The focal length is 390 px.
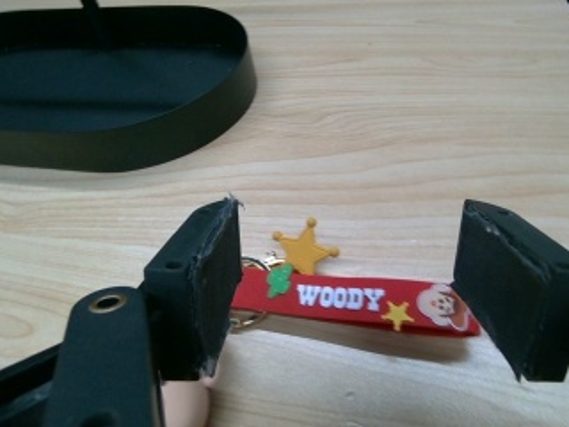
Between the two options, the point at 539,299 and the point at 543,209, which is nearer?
the point at 539,299

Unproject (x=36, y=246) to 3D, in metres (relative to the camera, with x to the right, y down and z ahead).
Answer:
(-0.123, 0.016, 0.203)

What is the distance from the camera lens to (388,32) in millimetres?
300

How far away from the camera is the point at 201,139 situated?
0.232 m

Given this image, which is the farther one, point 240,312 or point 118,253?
point 118,253

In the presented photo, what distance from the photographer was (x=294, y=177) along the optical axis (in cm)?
20.7

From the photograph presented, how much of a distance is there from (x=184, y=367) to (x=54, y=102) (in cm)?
28.2

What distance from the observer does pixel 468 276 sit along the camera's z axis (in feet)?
0.313

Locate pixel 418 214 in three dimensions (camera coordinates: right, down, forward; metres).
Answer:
(0.064, 0.000, 0.178)

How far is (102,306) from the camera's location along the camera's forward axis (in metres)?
0.071

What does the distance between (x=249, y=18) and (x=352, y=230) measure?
0.857 ft

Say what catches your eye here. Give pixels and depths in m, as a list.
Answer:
- red Woody keychain (354, 299): 0.140 m

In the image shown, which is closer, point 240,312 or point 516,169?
point 240,312

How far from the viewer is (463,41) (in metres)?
0.275

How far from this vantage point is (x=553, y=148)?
0.192 m

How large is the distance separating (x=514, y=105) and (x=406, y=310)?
0.533 ft

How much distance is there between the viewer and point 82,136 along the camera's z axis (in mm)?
212

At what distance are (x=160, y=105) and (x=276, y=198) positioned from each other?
12.5cm
